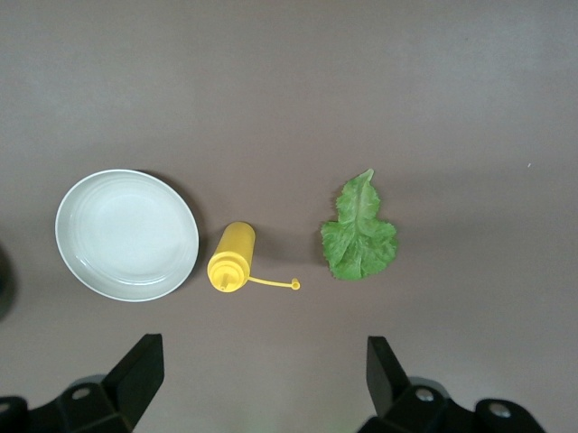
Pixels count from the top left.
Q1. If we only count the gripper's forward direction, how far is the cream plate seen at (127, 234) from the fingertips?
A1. About 35.3cm.

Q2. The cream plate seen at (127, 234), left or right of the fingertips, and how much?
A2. 22.7cm left to line up with the cream plate seen at (127, 234).

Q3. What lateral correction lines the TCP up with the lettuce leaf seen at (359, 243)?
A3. 11.7cm right.

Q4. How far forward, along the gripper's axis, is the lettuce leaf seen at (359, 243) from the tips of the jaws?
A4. About 35.9cm along the axis.

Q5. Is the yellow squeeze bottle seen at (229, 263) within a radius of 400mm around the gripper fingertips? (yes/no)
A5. Yes.

